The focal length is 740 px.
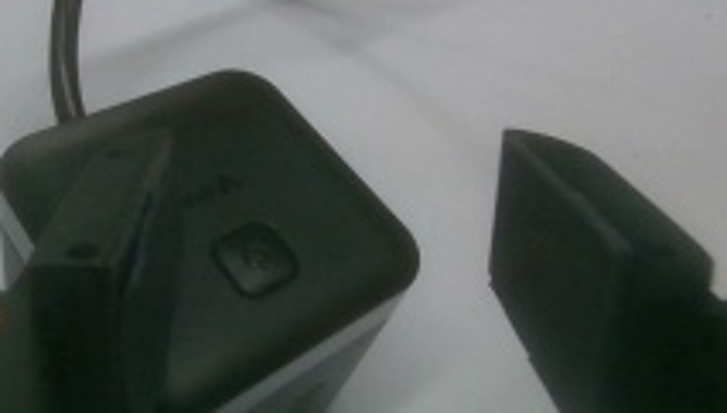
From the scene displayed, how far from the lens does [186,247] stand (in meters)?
0.12

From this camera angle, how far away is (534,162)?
91 mm

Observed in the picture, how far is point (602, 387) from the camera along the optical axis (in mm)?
79

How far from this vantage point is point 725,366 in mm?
70

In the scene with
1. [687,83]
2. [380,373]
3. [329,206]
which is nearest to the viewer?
[329,206]

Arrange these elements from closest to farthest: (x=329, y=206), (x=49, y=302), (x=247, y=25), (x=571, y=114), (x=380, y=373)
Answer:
(x=49, y=302) < (x=329, y=206) < (x=380, y=373) < (x=247, y=25) < (x=571, y=114)

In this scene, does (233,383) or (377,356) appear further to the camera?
(377,356)

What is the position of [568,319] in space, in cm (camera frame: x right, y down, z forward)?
(2.2, 1.2, 8.5)

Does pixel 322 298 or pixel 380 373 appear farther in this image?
pixel 380 373

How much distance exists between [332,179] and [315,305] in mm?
28

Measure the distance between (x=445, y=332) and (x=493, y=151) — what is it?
0.07m

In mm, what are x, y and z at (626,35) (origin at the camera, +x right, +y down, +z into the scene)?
(109, -72, 322)

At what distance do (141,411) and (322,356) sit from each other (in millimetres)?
54

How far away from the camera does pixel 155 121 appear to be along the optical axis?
135 millimetres

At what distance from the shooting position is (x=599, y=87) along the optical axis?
29.3 centimetres

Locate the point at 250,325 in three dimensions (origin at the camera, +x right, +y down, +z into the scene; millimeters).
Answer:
(-18, 19, 117)

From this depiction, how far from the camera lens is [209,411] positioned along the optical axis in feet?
0.36

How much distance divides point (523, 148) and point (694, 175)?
204 mm

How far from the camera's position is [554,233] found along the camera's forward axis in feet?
0.29

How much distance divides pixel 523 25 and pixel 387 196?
122mm

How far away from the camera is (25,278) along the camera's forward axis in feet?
0.23

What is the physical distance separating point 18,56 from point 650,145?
0.22 metres

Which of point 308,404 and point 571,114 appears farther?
point 571,114
